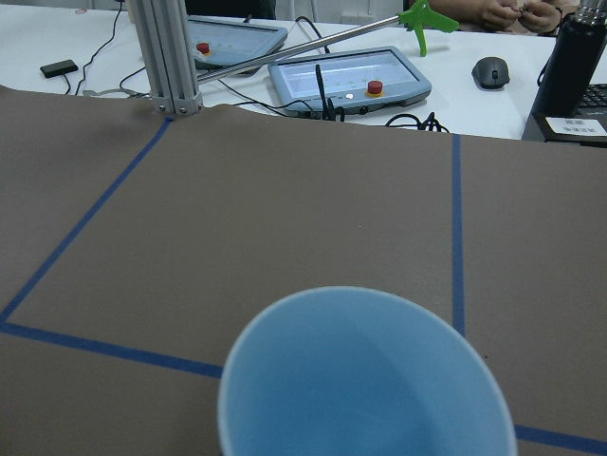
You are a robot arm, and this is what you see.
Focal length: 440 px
<question>Estimate depth: the spot at (34, 427). Report lengths in metres. Answer in JSON.</question>
<answer>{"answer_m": 0.329}</answer>
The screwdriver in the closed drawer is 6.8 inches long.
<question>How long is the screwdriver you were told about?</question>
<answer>6.8 inches</answer>
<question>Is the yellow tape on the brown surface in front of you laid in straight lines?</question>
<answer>The tape is laid in straight lines, but it is blue, not yellow.</answer>
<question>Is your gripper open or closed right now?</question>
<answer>Can't tell; no fingers are visible.</answer>
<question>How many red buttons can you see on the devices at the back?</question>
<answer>There are two red buttons.</answer>
<question>How far is the metal post at (167, 57) from the spot at (376, 161) in metres? Answer in JSON.</question>
<answer>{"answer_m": 0.317}</answer>
